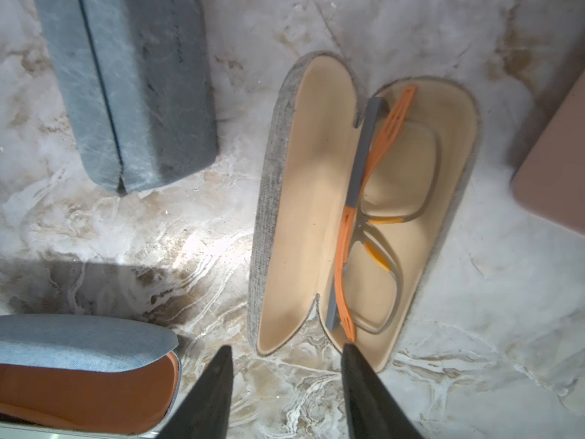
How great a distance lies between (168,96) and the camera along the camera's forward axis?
0.341 feet

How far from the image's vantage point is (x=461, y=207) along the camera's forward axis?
0.538 ft

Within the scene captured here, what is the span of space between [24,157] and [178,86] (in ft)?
0.473

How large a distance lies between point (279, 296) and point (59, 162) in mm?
173

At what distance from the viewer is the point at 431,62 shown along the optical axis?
13.8 centimetres

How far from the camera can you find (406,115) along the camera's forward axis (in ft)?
0.392

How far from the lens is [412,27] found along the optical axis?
0.133 meters

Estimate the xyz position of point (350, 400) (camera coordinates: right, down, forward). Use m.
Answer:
(0.020, 0.058, 0.086)

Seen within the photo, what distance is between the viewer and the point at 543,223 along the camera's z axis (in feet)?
0.541

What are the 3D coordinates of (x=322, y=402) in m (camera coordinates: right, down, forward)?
(0.028, 0.158, 0.229)

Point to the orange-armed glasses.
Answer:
(372, 212)

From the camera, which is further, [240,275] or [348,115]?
[240,275]

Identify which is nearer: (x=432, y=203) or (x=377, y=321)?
(x=432, y=203)

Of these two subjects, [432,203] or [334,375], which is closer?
[432,203]

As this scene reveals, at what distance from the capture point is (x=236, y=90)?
5.76 inches

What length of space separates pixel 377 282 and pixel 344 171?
6.7 cm

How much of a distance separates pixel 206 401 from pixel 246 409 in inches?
8.37

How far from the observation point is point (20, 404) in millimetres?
185
